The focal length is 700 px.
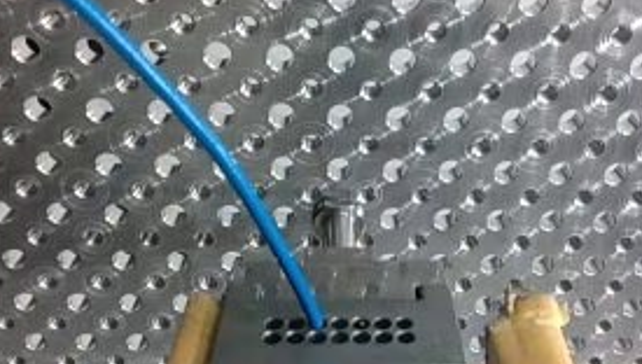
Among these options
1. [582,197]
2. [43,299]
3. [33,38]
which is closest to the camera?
[33,38]

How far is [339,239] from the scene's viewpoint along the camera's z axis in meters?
0.252

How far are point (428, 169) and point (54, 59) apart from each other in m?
0.129

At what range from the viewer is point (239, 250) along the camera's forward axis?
0.872 ft

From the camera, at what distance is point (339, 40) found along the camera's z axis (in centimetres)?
22.8

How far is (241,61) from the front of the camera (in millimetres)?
232

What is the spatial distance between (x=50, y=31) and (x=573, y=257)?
0.200 meters

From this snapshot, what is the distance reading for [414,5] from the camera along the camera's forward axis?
22.3 cm

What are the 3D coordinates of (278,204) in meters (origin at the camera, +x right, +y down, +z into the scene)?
(-0.015, 0.008, 0.257)

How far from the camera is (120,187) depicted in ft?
0.835

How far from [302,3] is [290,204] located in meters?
0.072

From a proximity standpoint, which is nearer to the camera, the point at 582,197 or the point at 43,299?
the point at 582,197

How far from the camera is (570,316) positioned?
0.914ft

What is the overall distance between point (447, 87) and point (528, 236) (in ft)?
0.226

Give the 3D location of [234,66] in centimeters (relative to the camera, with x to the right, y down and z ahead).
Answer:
(-2.8, -3.7, 23.3)

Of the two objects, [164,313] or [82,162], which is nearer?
[82,162]

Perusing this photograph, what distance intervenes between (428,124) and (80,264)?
0.460ft

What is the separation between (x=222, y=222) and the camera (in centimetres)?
26.1

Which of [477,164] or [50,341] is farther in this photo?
[50,341]

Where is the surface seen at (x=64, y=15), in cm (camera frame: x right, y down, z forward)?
(-7.9, -5.1, 22.7)

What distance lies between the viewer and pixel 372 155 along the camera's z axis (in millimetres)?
247

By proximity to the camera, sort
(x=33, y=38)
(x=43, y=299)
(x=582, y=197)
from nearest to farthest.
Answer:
(x=33, y=38), (x=582, y=197), (x=43, y=299)

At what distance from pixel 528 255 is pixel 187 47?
0.145 meters
